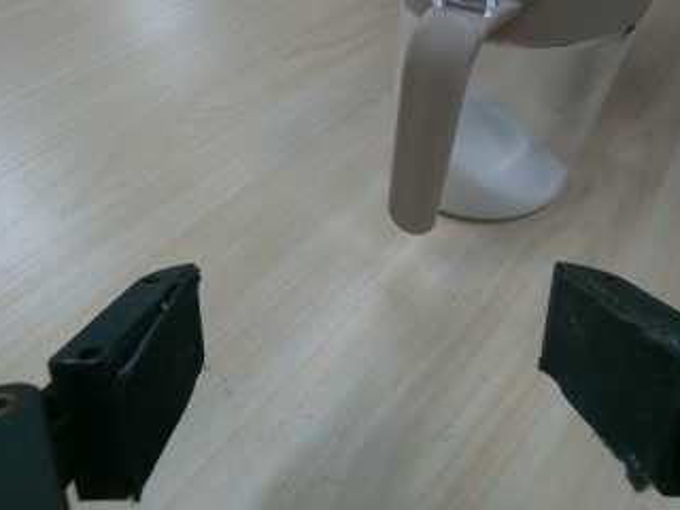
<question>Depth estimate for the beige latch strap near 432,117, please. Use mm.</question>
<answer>127 millimetres</answer>
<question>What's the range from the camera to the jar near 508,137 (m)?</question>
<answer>0.160 metres</answer>
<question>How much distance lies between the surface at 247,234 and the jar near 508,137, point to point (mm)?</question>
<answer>108 millimetres</answer>
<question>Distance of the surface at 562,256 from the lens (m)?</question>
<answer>0.179 metres</answer>
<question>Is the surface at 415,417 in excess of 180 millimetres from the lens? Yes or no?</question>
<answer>no</answer>
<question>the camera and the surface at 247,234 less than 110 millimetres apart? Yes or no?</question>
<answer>no</answer>
